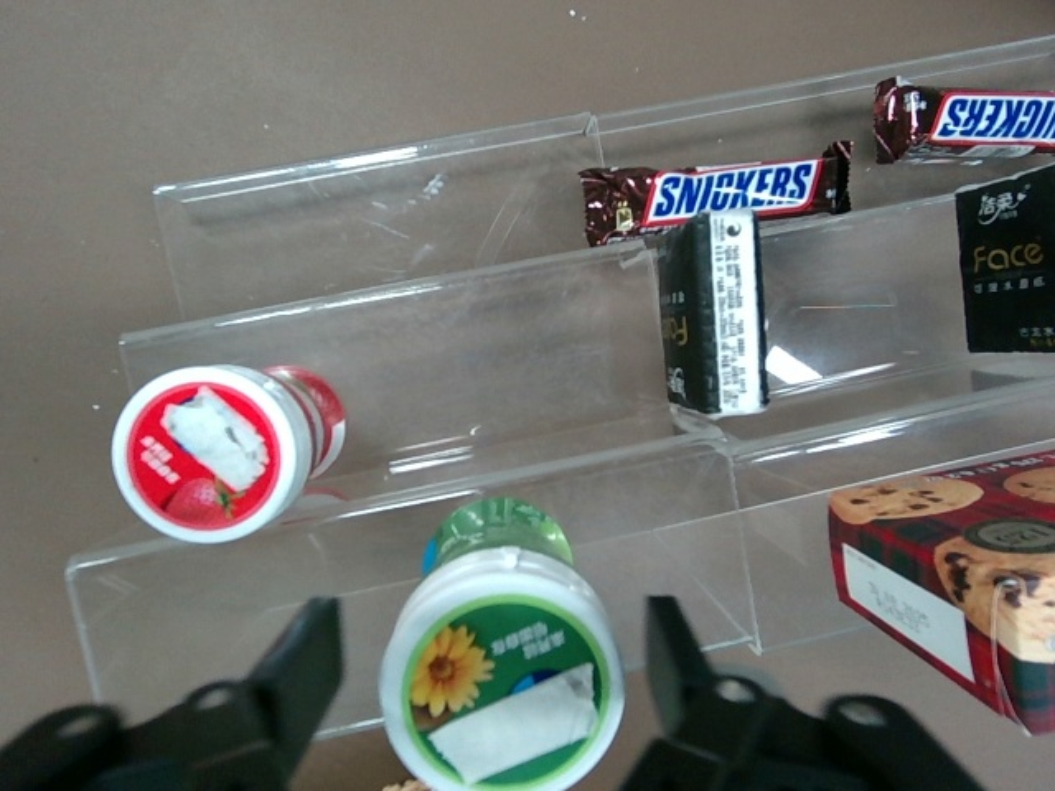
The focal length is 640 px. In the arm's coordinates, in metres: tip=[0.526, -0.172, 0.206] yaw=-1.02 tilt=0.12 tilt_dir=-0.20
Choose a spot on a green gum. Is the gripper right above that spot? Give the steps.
Green gum: at (498, 668)
Spot straight below the gripper: (495, 614)
Error right in the picture: about 0.000 m
Error up in the picture: about -0.005 m
Picture right, in the arm's axes = (cos(yaw), sin(yaw)) = (cos(-1.02), sin(-1.02)) = (0.523, -0.852)
Picture up, in the arm's axes = (-sin(yaw), cos(yaw)) = (0.852, 0.523)
Move = error right * picture right + error up * picture up = 0.000 * (0.523, -0.852) + (-0.005) * (0.852, 0.523) = (-0.004, -0.003) m
Target = tip + move = (0.526, -0.172) + (-0.004, -0.003) = (0.522, -0.175) m
Length of the move = sqrt((-0.004)^2 + (-0.003)^2) = 0.005 m
Lined up (within 0.02 m)? 0.005 < 0.02, so yes
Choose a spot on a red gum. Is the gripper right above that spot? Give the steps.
Red gum: at (223, 450)
Spot straight below the gripper: (495, 614)
Error right in the picture: about -0.081 m
Error up in the picture: about 0.037 m
Picture right, in the arm's axes = (cos(yaw), sin(yaw)) = (cos(-1.02), sin(-1.02)) = (0.523, -0.852)
Picture up, in the arm's axes = (-sin(yaw), cos(yaw)) = (0.852, 0.523)
Move = error right * picture right + error up * picture up = -0.081 * (0.523, -0.852) + 0.037 * (0.852, 0.523) = (-0.011, 0.088) m
Target = tip + move = (0.526, -0.172) + (-0.011, 0.088) = (0.515, -0.084) m
Length of the move = sqrt((-0.011)^2 + 0.088^2) = 0.089 m
Lined up (within 0.02 m)? 0.089 >= 0.02, so no
